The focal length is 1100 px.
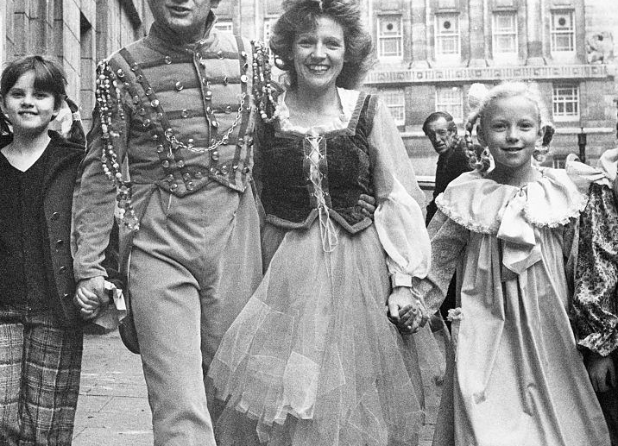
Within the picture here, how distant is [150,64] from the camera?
405cm

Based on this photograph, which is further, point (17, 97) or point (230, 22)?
point (230, 22)

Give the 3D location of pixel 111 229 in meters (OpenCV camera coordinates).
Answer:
(-0.73, 0.02, 4.08)

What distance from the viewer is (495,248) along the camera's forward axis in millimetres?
4262

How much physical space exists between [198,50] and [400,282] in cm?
114

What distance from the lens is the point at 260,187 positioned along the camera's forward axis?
14.0 ft

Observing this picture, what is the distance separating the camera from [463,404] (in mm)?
4091

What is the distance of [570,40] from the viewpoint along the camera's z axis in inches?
2056

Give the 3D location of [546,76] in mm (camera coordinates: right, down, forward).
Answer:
(11230, -6928, 52190)

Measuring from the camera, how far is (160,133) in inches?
157

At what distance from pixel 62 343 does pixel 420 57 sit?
49261 millimetres

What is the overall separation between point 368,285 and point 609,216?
1008mm

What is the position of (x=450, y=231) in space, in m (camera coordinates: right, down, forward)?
(0.57, 0.03, 4.39)

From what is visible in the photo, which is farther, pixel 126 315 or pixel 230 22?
pixel 230 22

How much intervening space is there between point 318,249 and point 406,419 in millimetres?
700

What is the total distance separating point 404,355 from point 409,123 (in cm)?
4763

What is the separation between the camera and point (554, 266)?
14.1 feet

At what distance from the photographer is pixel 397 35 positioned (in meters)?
52.5

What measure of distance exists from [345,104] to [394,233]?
55 centimetres

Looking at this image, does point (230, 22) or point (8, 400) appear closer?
point (8, 400)

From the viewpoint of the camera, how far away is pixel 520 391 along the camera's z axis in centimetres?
412
